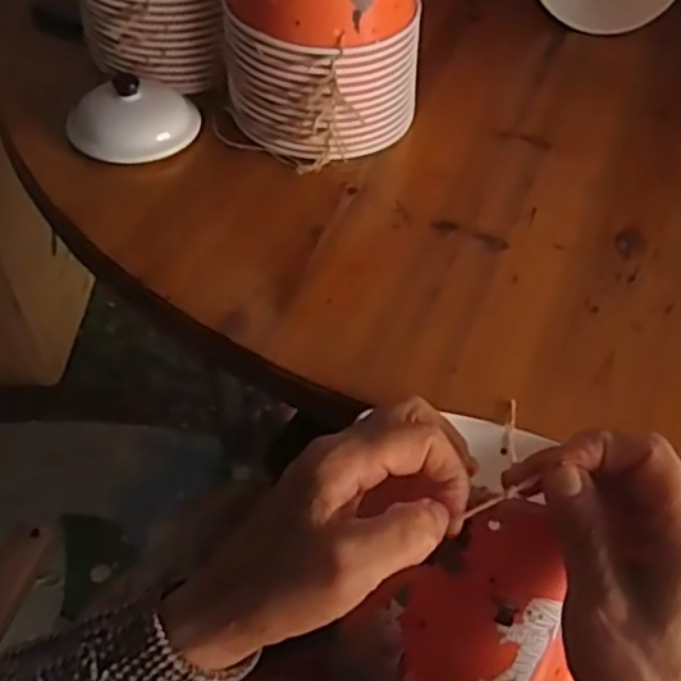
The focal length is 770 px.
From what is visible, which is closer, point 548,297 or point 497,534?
point 497,534

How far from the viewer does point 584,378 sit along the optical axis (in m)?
0.52

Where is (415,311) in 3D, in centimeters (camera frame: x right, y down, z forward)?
(5.7, -2.0, 56.4)

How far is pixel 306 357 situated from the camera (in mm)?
533

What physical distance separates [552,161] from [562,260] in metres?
0.13

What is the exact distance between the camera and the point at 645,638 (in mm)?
258

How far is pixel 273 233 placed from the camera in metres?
0.62

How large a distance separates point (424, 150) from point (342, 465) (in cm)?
46.7

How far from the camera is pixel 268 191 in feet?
2.17

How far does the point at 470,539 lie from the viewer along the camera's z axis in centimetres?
33.9

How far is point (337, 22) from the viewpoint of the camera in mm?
591

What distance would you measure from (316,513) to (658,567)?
4.85 inches

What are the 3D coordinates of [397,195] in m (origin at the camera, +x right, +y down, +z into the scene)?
(0.050, -0.120, 0.651)

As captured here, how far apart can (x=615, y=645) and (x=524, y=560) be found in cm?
7.8

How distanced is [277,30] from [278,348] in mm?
250

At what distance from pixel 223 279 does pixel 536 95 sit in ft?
1.23

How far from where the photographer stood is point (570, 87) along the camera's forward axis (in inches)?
30.00

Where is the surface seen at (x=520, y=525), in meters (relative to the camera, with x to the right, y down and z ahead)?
(0.081, 0.082, 0.334)

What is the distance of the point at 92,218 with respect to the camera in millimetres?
629
